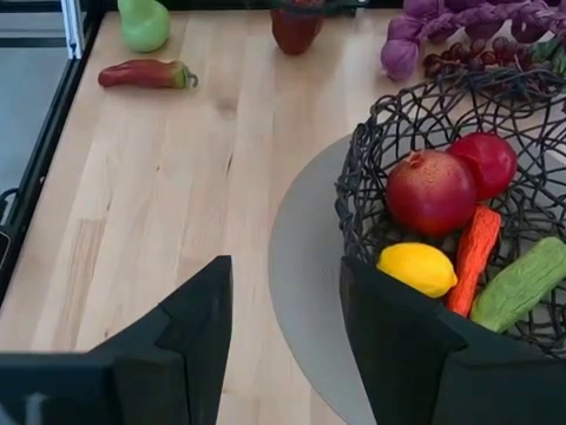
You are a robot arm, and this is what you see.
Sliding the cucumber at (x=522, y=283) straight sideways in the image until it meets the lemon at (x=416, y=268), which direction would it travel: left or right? left
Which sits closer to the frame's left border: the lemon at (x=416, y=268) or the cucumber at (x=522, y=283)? the lemon
